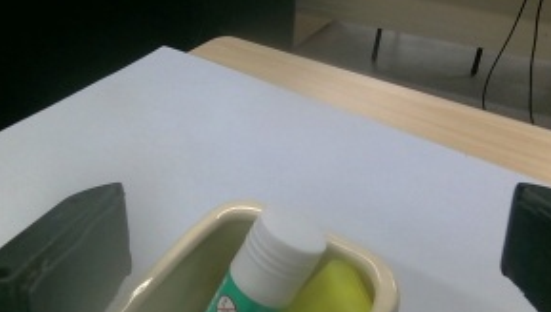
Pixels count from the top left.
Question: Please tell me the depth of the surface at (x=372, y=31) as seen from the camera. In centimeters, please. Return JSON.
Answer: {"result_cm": 204.6}

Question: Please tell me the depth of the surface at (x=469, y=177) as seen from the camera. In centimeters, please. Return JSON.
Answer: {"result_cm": 31.7}

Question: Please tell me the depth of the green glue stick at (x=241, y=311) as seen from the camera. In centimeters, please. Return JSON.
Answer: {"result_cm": 14.1}

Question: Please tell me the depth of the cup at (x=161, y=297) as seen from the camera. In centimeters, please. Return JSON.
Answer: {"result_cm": 14.9}

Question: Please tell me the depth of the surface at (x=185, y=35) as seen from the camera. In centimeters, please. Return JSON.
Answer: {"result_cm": 110.2}

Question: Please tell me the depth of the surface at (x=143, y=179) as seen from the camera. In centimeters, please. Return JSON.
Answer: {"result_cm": 34.9}

